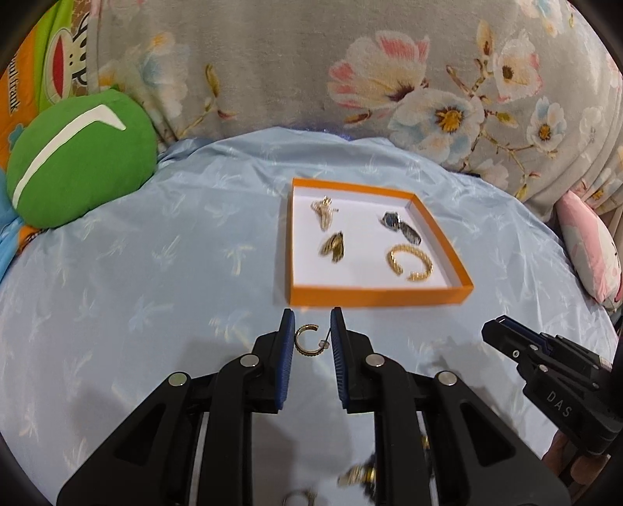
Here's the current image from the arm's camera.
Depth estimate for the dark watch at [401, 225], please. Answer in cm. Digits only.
33.4
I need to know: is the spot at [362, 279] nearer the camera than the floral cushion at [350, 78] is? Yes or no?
Yes.
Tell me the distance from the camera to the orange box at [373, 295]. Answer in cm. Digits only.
21.5
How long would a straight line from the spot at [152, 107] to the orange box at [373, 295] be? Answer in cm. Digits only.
54.5
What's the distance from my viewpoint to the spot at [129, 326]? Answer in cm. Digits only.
16.7
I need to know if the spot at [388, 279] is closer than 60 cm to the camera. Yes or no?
Yes.
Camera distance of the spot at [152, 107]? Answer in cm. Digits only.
35.3
